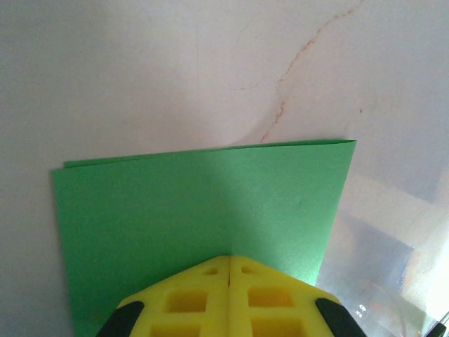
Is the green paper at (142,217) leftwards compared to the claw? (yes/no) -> Yes
